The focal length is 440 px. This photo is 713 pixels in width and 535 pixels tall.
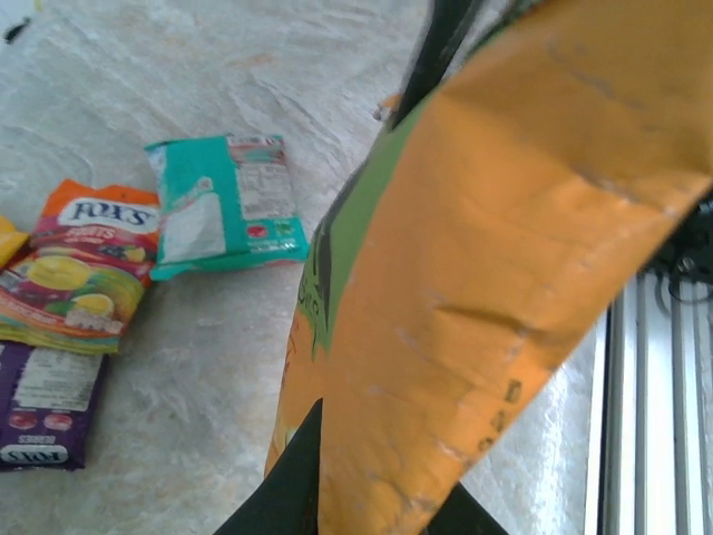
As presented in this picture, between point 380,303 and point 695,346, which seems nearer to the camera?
point 380,303

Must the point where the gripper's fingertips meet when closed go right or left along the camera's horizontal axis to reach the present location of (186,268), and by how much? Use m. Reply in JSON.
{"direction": "left", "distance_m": 0.142}

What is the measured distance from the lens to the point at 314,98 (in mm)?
482

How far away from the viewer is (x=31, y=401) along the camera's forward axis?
12.63 inches

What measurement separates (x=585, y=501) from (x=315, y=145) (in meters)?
0.390

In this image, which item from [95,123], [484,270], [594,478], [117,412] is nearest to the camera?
[484,270]

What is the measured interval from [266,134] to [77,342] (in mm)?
265

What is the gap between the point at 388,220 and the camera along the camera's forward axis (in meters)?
0.073

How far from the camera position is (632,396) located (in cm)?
34.7

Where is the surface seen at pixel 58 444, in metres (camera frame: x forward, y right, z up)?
(0.315, -0.216, -0.127)

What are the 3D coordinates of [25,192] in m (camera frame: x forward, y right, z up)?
(0.435, -0.333, 0.078)

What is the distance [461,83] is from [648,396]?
38.0 cm

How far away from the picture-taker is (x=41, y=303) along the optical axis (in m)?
0.337

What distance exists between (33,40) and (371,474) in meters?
0.683

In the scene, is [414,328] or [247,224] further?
[247,224]

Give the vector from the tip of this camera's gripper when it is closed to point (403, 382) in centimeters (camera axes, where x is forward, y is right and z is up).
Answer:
(-3.1, 0.6, 1.6)

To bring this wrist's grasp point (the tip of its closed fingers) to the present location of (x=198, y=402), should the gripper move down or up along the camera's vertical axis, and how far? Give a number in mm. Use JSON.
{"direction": "down", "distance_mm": 74}

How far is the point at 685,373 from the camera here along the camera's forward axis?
35.3 centimetres

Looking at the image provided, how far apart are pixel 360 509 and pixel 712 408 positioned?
0.401 m

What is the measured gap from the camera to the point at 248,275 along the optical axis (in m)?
0.394

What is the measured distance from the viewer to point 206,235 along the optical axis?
1.229 feet

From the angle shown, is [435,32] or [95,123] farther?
[95,123]

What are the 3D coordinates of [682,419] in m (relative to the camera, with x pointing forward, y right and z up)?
(0.339, 0.257, -0.118)

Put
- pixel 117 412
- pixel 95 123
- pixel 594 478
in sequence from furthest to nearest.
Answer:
pixel 95 123 → pixel 117 412 → pixel 594 478

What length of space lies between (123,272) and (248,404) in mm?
152

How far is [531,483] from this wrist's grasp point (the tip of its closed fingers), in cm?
28.9

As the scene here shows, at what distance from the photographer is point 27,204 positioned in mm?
429
